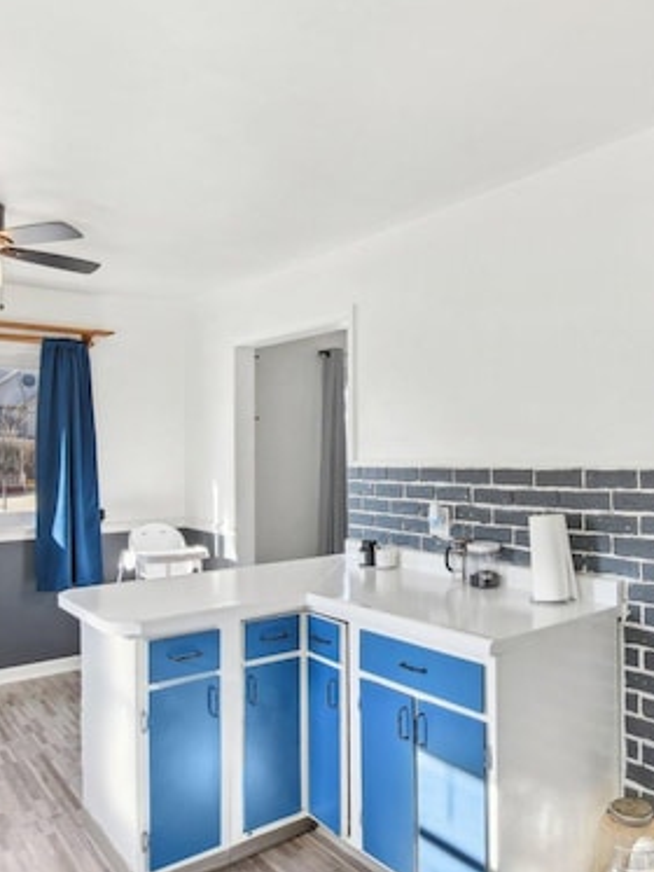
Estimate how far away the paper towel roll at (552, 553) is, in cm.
248.4
